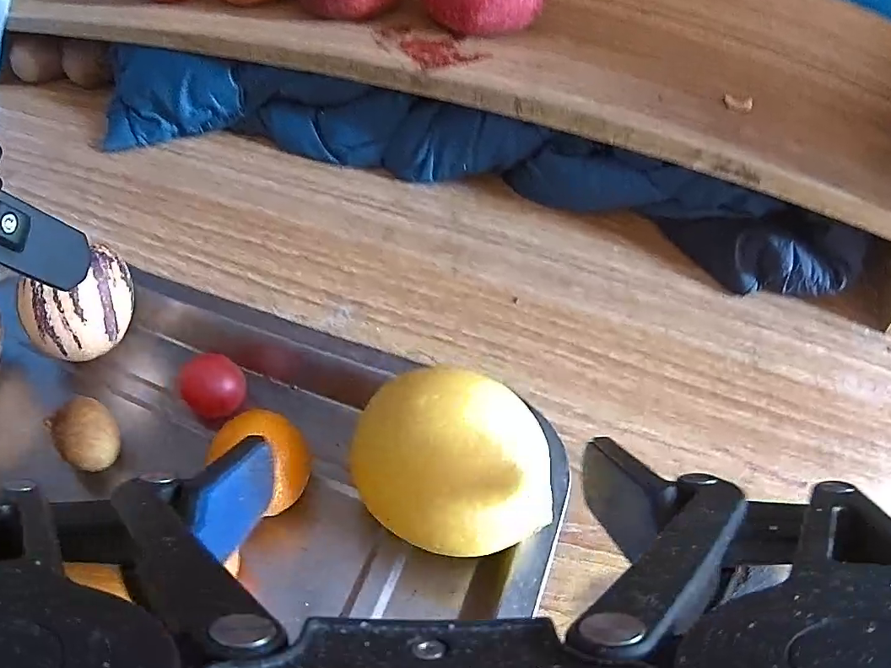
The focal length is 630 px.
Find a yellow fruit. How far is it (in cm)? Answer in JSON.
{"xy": [451, 466], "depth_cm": 16.6}
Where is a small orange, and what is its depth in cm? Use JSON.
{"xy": [292, 455], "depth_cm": 19.1}
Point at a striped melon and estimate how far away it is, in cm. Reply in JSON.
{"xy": [76, 325], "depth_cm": 21.3}
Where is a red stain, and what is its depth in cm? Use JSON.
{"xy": [428, 47], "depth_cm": 30.7}
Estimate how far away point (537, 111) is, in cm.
27.9
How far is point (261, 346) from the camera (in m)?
0.23
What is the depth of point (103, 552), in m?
0.08
